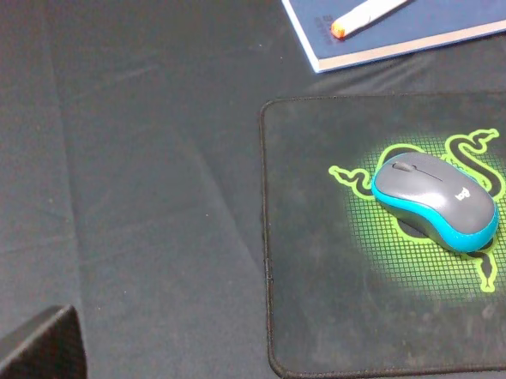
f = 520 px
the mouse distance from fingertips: 27cm
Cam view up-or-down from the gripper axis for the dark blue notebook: up
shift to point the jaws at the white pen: 5cm to the right, 4cm up
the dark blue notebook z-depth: 50cm
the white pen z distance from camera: 48cm
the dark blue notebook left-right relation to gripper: right
